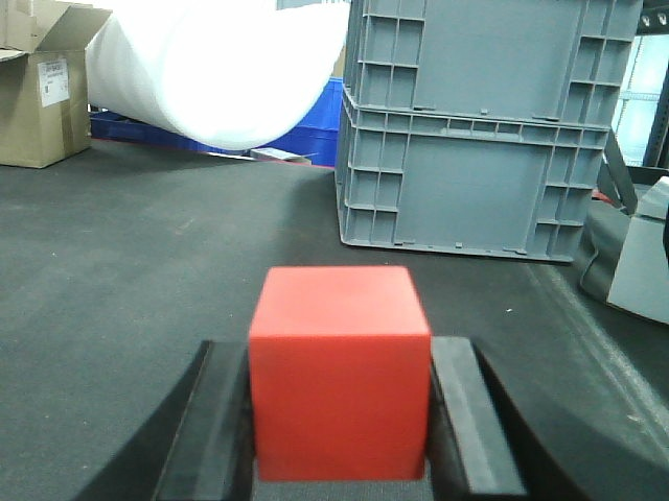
the depth at the dark textured rubber mat near (125,292) (cm)? Use a full sentence.
Answer: The camera sees the dark textured rubber mat near (125,292) at a depth of 67 cm.
is the point near (327,116) nearer to camera compared to the grey ribbed plastic crate near (481,136)
Answer: no
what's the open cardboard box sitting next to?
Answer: the big white roll
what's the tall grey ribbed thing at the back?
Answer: it looks like a stack of grey plastic crates.
the open brown cardboard box near (37,99) vs the spot at (464,246), which is further away
Use a full sentence.
Answer: For the open brown cardboard box near (37,99) versus the spot at (464,246), the deeper object is the open brown cardboard box near (37,99).
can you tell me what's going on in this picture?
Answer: a red block sits between the dark gripper fingers above a dark surface, with grey plastic crates, a big white roll, something blue and a cardboard box behind it.
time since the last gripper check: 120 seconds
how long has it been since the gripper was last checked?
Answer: it's been 120 seconds since the last gripper check.
